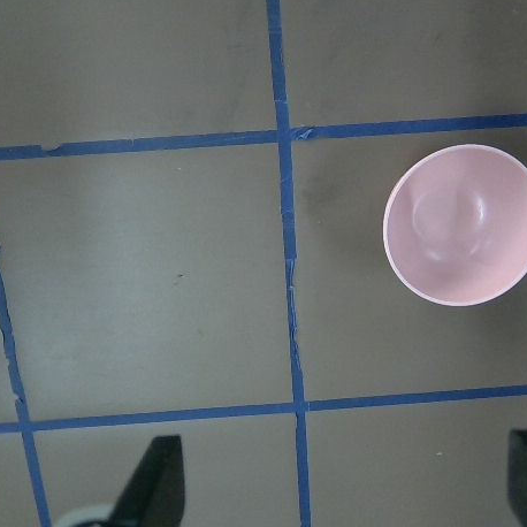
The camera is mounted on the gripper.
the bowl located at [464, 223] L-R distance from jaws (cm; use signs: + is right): 11.7
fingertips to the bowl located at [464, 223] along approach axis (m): 0.282
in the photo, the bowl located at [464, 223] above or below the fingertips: above
